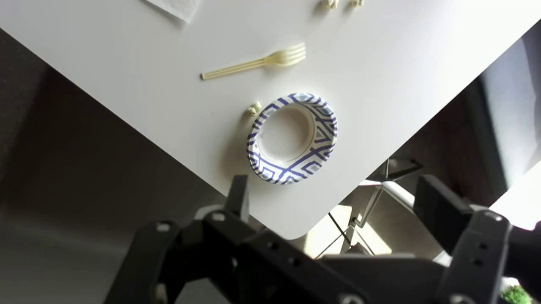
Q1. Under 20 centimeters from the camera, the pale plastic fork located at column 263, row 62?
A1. Nope.

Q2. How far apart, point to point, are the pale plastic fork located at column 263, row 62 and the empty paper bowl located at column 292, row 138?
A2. 136 millimeters.

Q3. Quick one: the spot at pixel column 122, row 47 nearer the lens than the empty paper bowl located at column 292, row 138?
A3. Yep.

